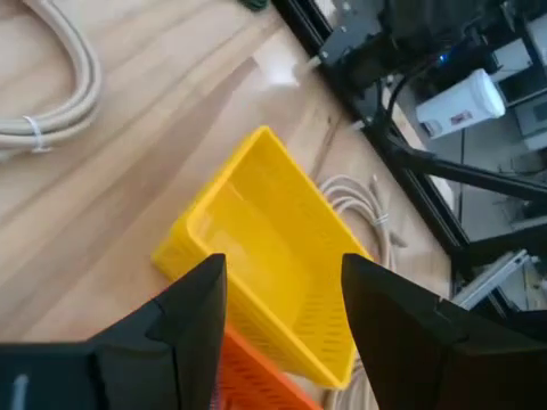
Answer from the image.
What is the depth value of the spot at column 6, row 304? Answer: 7 in
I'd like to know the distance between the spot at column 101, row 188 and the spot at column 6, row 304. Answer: 3 in
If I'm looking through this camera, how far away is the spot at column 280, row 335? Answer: 9 in
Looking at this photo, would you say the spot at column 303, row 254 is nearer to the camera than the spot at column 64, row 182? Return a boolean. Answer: false
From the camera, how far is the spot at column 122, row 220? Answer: 9 in
